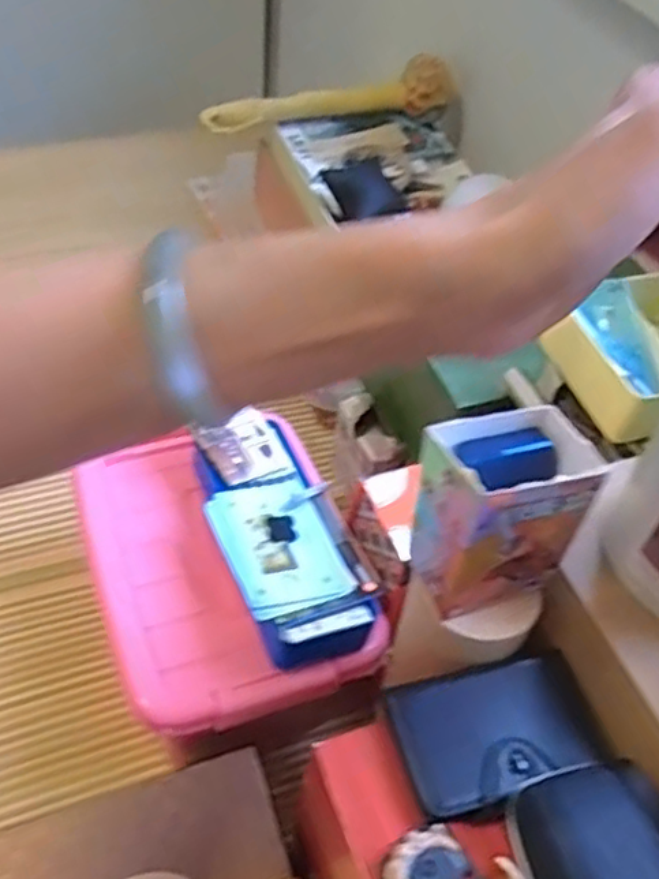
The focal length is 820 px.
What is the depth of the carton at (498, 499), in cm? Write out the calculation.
Edges: (494, 412), (493, 604)
Real span ≈ 10.4 cm
Apparent span = sqrt((494 - 493)^2 + (604 - 412)^2) = 192 px
Depth = focal length * real span / apparent span = 820 * 10.4 / 192 = 44.4 cm
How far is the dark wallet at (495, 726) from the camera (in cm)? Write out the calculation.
Edges: (404, 765), (583, 698)
Real span ≈ 10.5 cm
Apparent span = sqrt((583 - 404)^2 + (765 - 698)^2) = 191 px
Depth = focal length * real span / apparent span = 820 * 10.5 / 191 = 45.1 cm
